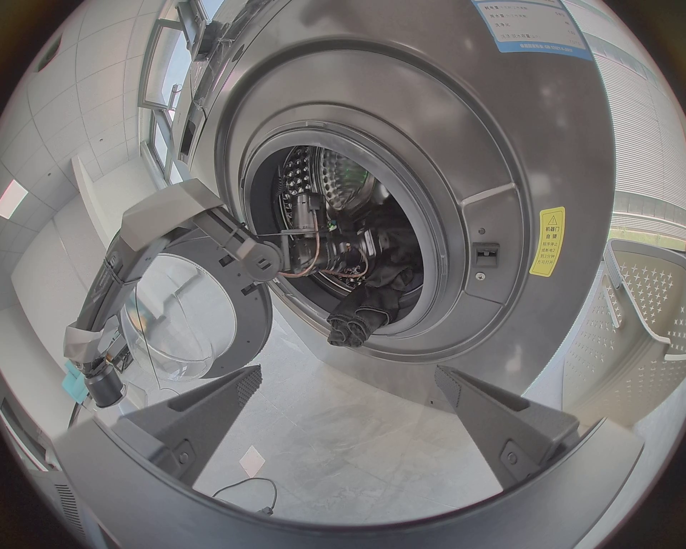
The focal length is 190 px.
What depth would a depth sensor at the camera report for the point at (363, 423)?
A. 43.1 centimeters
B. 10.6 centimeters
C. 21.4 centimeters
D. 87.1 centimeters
A
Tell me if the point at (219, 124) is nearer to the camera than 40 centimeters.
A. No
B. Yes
B
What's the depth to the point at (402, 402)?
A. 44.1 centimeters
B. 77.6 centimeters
A
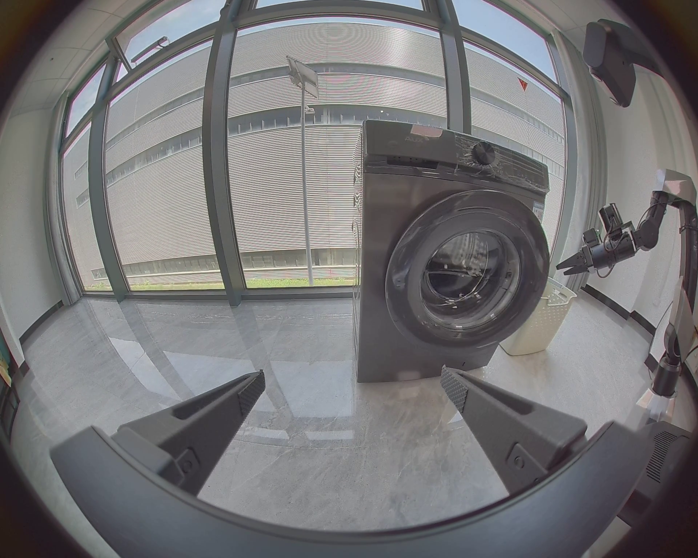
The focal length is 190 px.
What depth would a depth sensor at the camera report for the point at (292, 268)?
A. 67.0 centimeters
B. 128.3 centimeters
B
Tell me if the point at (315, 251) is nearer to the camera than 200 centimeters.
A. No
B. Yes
B
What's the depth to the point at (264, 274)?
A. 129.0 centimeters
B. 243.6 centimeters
A
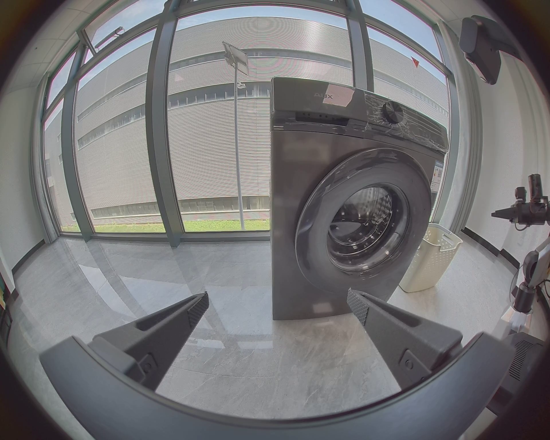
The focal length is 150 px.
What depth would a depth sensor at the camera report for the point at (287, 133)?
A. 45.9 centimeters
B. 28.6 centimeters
B
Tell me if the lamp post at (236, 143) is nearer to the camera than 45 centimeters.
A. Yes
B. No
B
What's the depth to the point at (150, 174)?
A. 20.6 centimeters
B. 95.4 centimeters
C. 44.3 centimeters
B
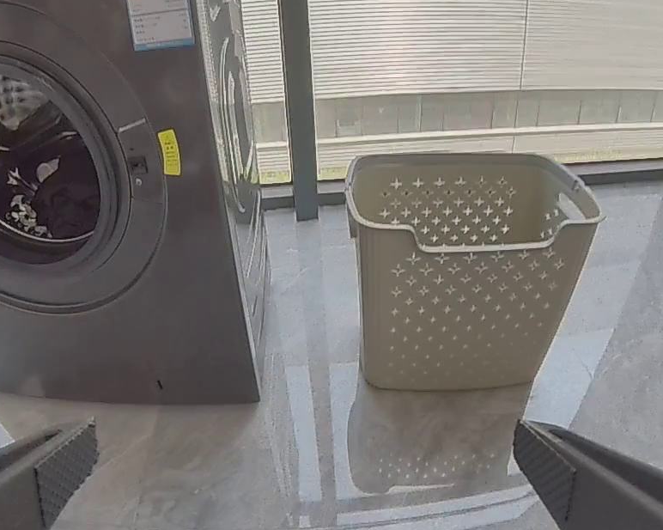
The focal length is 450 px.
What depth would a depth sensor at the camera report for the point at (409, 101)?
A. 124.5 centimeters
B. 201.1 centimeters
A
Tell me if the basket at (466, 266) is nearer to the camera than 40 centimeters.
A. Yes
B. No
B
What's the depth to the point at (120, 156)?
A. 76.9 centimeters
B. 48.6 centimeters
B
